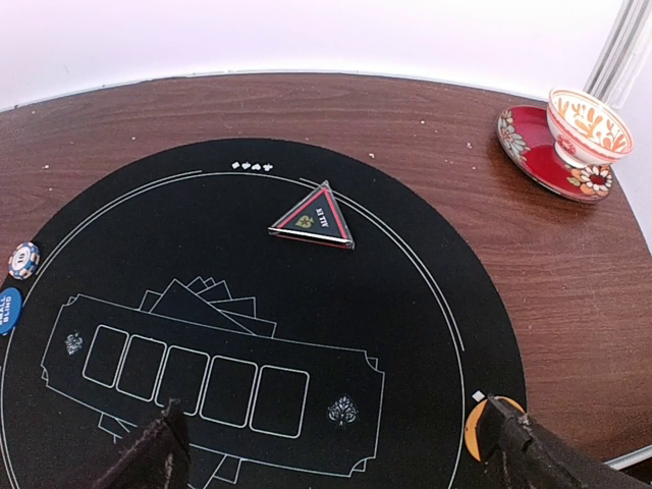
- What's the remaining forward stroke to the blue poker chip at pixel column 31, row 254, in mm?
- 163 millimetres
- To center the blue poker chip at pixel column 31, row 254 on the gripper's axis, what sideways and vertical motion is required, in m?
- left: 0.300 metres and down: 0.025 metres
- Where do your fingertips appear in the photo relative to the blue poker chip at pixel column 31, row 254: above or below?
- below
